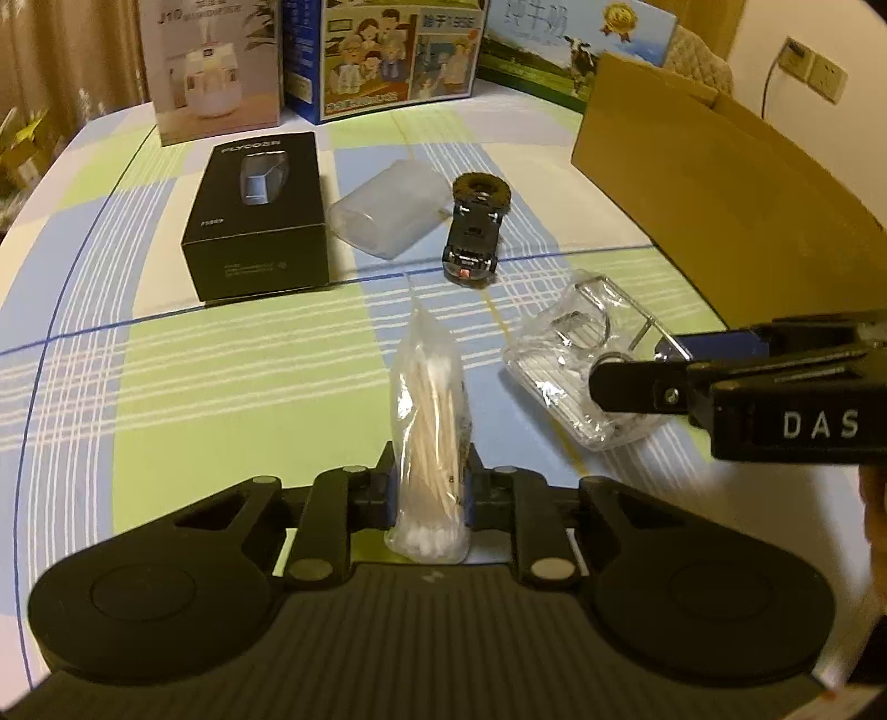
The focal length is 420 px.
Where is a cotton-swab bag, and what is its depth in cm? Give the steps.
Pixel: (431, 443)
Edges: (392, 431), (469, 432)
Size in pixels = sqrt((469 - 392)^2 + (432 - 431)^2) = 77 px
Physical size: about 2.5 cm
Depth = focal length * physical size / size in pixels = 420 * 2.5 / 77 = 13.6 cm
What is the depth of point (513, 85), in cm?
51.8
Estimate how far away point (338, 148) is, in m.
0.34
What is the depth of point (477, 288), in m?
0.25
